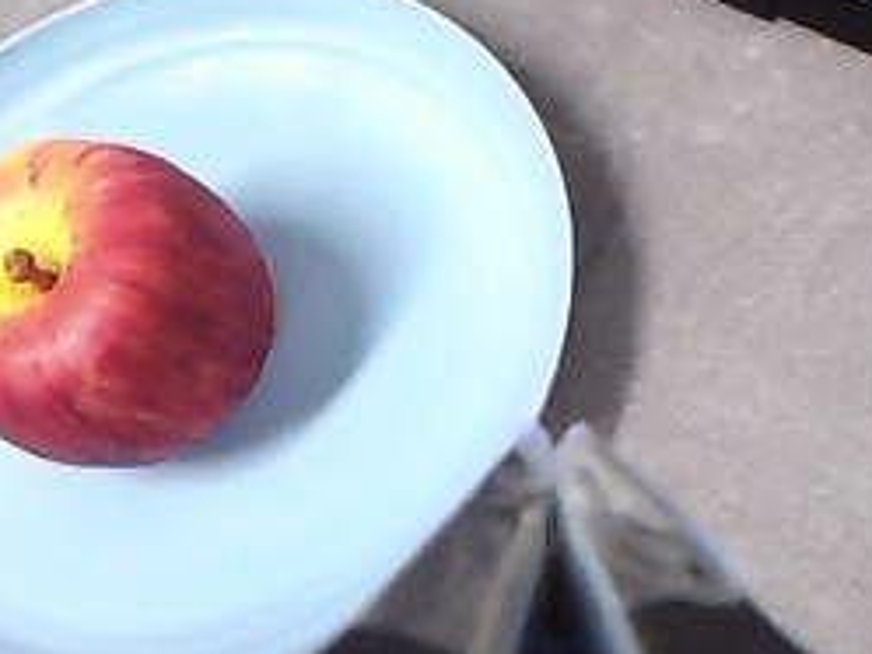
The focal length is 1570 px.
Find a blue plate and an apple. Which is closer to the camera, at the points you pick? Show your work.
Blue plate: at (12, 592), depth ≈ 36.2 cm
Apple: at (96, 295), depth ≈ 32.8 cm
Compare the depths: 32.8 < 36.2
Closer to the camera: apple
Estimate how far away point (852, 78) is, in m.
0.399
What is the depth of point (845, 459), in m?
0.347
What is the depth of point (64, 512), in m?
0.371
